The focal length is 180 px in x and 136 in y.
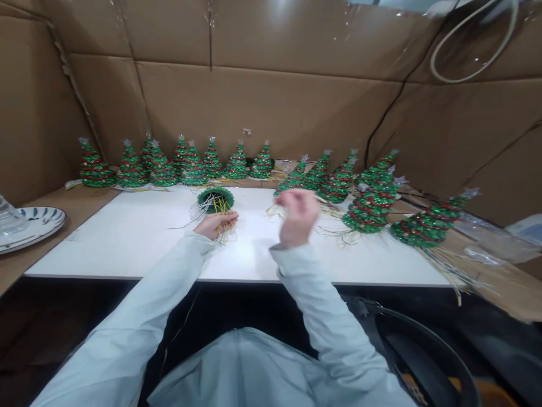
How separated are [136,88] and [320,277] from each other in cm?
83.6

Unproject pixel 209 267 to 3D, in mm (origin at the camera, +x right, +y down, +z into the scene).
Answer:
(-119, 167, 333)

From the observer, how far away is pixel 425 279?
0.42 m

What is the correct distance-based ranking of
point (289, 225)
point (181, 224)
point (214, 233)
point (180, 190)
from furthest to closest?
1. point (180, 190)
2. point (181, 224)
3. point (214, 233)
4. point (289, 225)

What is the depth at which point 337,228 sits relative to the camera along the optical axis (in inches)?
20.85

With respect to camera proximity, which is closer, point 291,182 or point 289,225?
point 289,225

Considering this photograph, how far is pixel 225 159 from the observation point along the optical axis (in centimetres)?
72.6

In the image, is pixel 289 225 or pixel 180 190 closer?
pixel 289 225

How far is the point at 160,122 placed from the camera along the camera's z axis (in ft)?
1.91

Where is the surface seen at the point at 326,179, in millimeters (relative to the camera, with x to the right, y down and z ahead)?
(201, -122, 722)

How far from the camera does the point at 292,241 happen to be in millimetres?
249

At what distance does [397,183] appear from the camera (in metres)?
0.47

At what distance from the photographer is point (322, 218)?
0.56 metres

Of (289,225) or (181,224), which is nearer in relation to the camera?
(289,225)

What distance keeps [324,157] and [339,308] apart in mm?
587

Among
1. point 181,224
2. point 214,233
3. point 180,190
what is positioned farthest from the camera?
point 180,190

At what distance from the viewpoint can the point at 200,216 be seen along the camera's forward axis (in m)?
0.45

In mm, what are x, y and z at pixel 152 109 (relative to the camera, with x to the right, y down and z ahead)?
(-406, -435, 552)

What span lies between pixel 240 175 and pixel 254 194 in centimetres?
15.2

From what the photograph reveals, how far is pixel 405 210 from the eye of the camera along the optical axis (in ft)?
2.31

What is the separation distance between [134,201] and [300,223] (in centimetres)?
50.4

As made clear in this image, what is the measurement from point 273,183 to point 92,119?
723 millimetres

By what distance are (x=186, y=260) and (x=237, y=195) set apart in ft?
1.20
